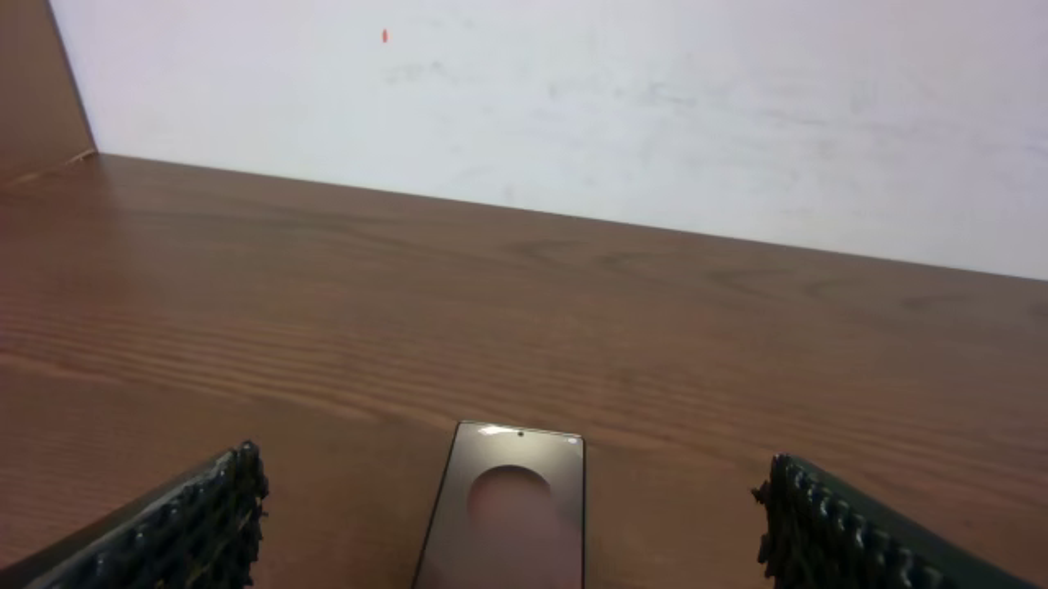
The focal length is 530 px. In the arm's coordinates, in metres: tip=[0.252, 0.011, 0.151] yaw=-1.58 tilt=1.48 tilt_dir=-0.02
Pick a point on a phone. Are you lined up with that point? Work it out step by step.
Phone: at (508, 521)
Where the gripper would land, going straight down: below the image
Error right in the image ~ 0.010 m
Error up in the image ~ 0.109 m
Image right, in the arm's axes = (cos(yaw), sin(yaw)) = (cos(-1.58), sin(-1.58)) = (-0.009, -1.000)
Image up, in the arm's axes = (-sin(yaw), cos(yaw)) = (1.000, -0.009)
Move = error right * image right + error up * image up = 0.010 * (-0.009, -1.000) + 0.109 * (1.000, -0.009) = (0.109, -0.011) m
Target = tip + move = (0.252, 0.011) + (0.109, -0.011) = (0.361, 0.000) m
Distance to move = sqrt(0.109**2 + (-0.011)**2) = 0.110 m
Lined up (within 0.02 m)? 0.110 >= 0.02, so no
